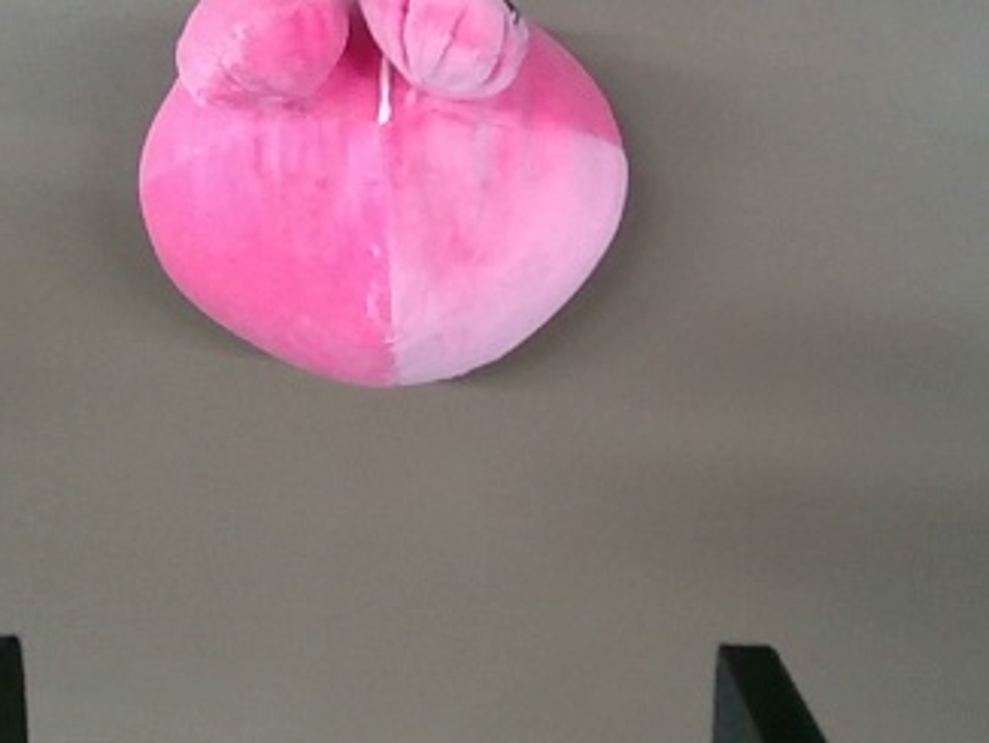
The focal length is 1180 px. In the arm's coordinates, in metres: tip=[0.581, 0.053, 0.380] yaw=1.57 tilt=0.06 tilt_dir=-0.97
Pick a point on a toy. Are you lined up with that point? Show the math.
Toy: at (386, 186)
Where the gripper would land: (456, 305)
Error right in the image ≈ -0.022 m
Error up in the image ≈ 0.045 m
Image right, in the arm's axes = (cos(yaw), sin(yaw)) = (cos(1.57), sin(1.57)) = (0.001, 1.000)
Image up, in the arm's axes = (-sin(yaw), cos(yaw)) = (-1.000, 0.001)
Move = error right × image right + error up × image up = -0.022 × (0.001, 1.000) + 0.045 × (-1.000, 0.001) = (-0.045, -0.022) m
Target = tip + move = (0.581, 0.053) + (-0.045, -0.022) = (0.536, 0.031) m
Distance to move = √((-0.045)² + (-0.022)²) = 0.050 m
Lined up (within 0.02 m)? 0.050 ≥ 0.02, so no
